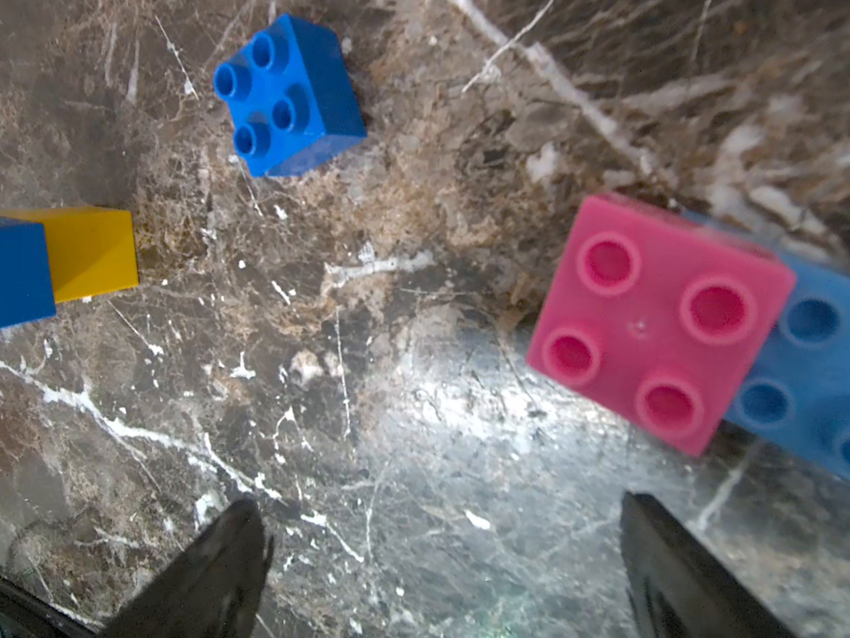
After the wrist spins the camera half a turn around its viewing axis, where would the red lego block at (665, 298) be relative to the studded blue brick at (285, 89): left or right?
Left

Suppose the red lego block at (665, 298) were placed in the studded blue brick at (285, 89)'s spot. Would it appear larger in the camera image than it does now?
No

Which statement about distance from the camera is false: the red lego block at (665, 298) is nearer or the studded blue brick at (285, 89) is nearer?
The studded blue brick is nearer

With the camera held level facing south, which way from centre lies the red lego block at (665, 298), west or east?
West

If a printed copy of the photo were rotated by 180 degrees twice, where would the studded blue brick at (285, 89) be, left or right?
Left

